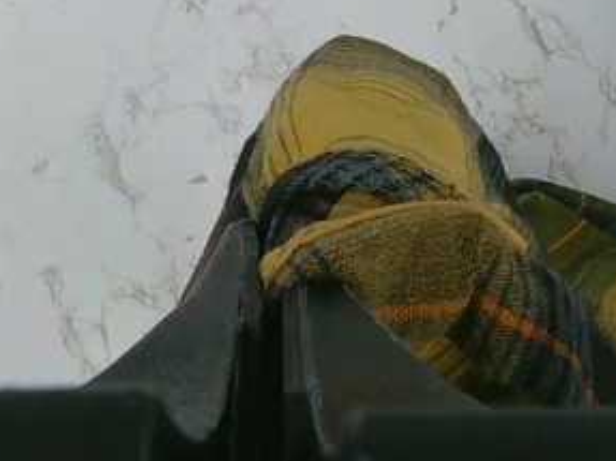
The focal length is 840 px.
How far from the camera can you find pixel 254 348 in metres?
0.095

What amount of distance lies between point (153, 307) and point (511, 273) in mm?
418

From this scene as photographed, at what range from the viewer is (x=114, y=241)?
1.754 ft

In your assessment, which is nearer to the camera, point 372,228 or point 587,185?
point 372,228

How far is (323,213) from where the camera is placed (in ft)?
0.410

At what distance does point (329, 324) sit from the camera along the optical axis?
0.099 meters

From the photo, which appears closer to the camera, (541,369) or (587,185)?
(541,369)

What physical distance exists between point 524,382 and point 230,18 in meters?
0.460

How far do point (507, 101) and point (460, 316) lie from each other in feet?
1.340

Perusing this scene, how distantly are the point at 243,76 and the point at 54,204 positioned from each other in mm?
149

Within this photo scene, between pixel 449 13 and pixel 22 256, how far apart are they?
12.44 inches

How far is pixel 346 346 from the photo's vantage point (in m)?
0.092

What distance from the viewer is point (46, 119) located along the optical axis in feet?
1.833

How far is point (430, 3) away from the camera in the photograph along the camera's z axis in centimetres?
53.1

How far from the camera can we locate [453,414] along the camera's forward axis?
3.5 cm

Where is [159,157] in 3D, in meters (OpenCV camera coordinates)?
(-0.096, -0.048, 0.540)

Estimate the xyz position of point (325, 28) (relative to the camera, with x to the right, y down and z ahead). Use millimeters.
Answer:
(11, -132, 538)

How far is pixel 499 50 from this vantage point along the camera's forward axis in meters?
0.518

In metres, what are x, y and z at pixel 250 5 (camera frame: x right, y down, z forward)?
(-0.039, -0.151, 0.551)

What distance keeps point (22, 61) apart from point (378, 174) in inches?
19.71
